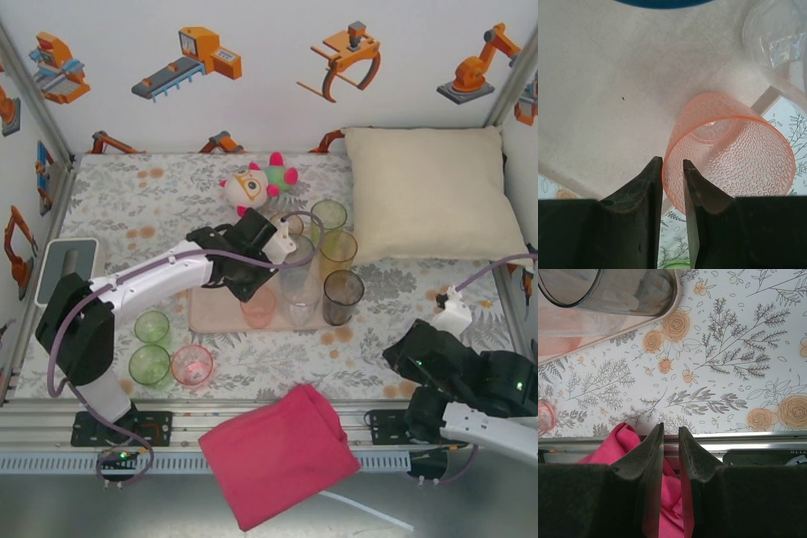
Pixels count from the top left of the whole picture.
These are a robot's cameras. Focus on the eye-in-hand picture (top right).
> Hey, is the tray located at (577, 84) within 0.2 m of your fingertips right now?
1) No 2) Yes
2
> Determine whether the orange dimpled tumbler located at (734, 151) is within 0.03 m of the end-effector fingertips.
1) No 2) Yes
1
